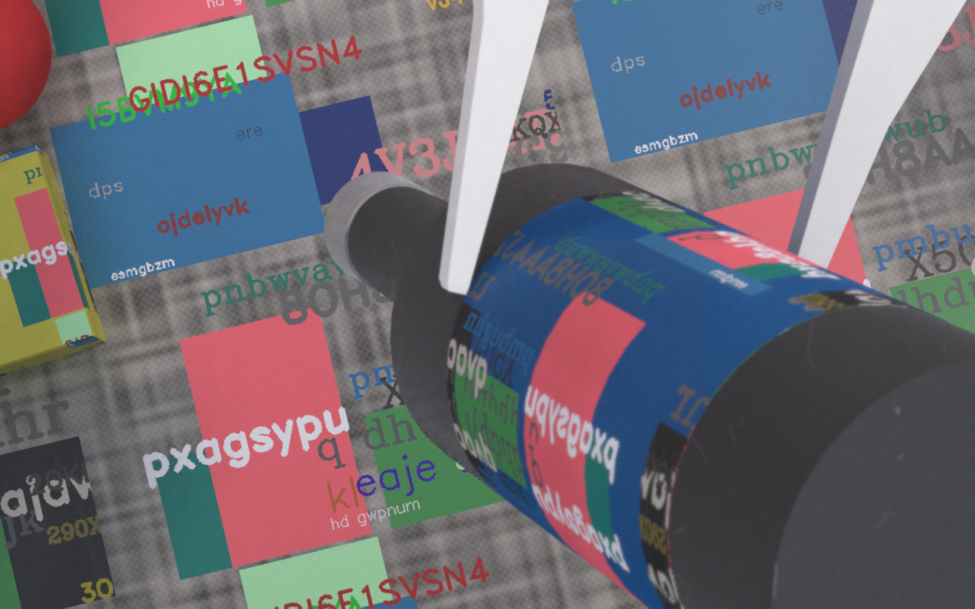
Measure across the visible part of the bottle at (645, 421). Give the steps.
Real span ≈ 7.4 cm
Edge pixels: (585, 560), (730, 227)
Span in pixels = √((730 − 585)² + (560 − 227)²) = 363 px
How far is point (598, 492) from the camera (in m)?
0.522
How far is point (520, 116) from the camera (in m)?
0.969
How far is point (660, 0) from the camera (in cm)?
97.2
